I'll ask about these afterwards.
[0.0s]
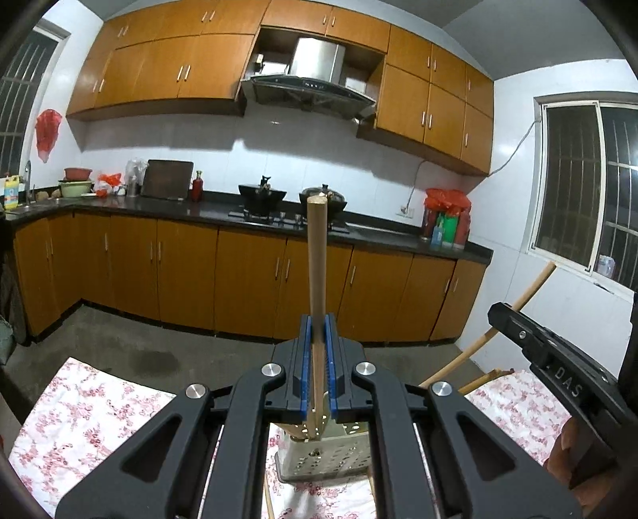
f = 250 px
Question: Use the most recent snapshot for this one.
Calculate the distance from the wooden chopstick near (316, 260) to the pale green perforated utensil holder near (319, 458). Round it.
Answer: 25 centimeters

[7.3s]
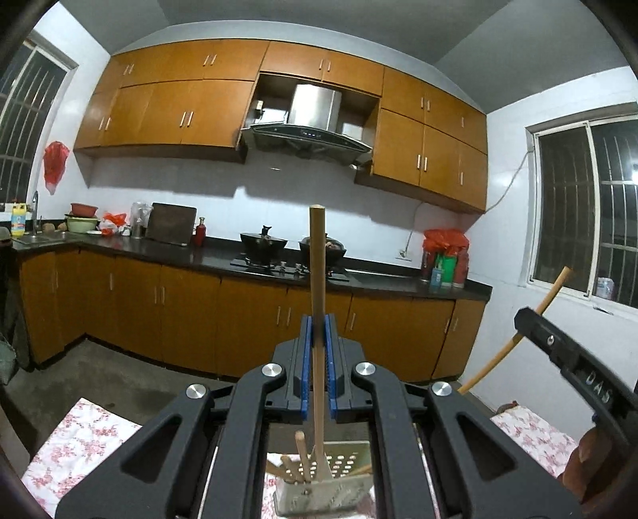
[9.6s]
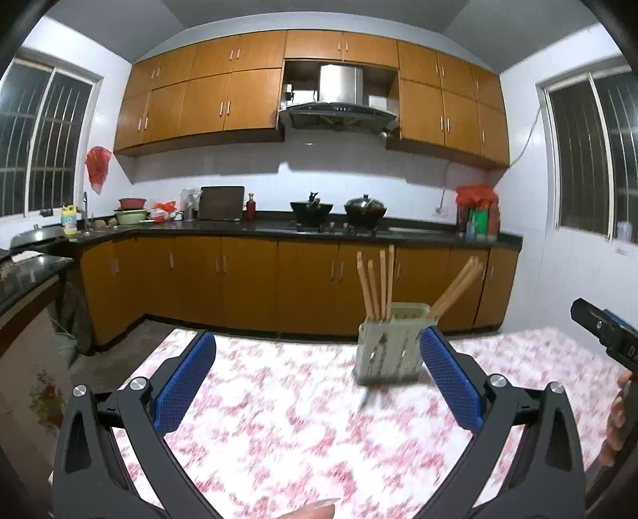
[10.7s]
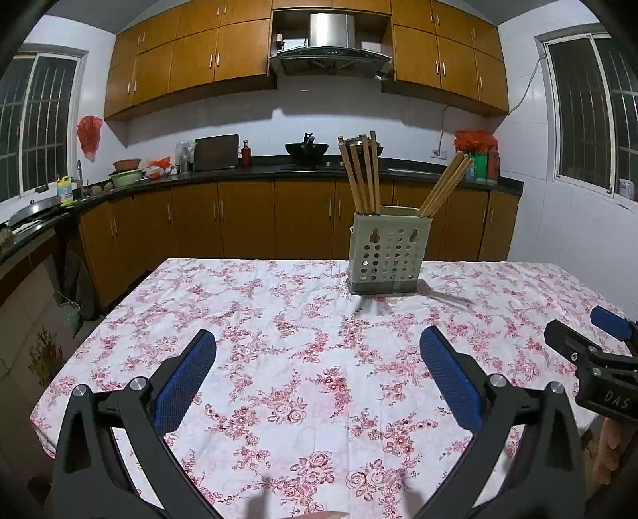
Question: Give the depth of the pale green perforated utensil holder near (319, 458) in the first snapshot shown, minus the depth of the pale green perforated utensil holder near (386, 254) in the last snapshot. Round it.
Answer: -18 centimeters

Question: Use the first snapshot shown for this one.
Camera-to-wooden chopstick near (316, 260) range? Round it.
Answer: 10 centimeters

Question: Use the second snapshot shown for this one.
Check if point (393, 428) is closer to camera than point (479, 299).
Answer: yes

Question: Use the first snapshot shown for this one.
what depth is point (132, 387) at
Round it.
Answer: 29 centimeters

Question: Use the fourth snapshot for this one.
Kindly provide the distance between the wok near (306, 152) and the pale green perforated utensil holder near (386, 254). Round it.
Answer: 135 centimeters

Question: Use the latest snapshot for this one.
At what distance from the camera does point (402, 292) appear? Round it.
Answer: 43 centimeters

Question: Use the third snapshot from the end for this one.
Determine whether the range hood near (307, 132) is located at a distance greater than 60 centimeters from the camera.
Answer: yes

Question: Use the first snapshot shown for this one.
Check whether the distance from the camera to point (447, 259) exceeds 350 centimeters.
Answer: no

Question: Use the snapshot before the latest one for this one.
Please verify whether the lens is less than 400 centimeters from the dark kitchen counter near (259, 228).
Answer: yes

